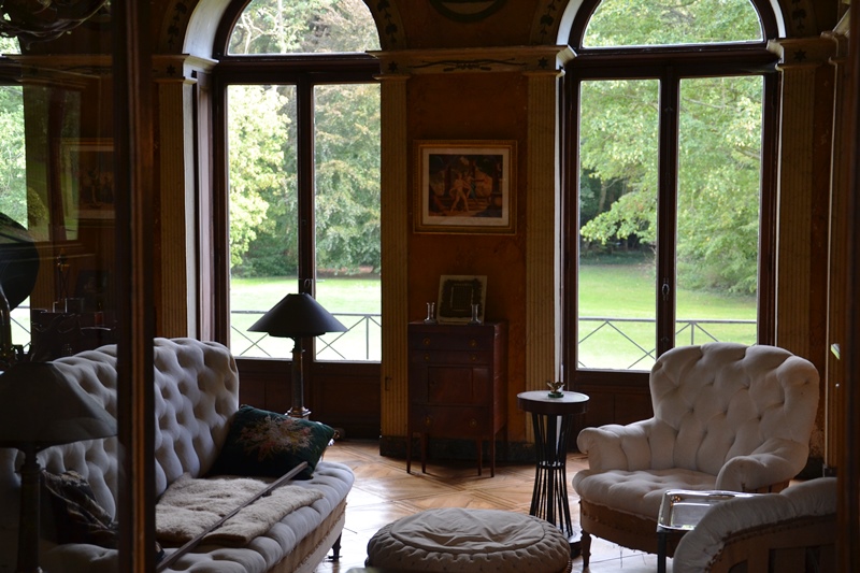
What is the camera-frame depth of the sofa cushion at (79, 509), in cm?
166.5
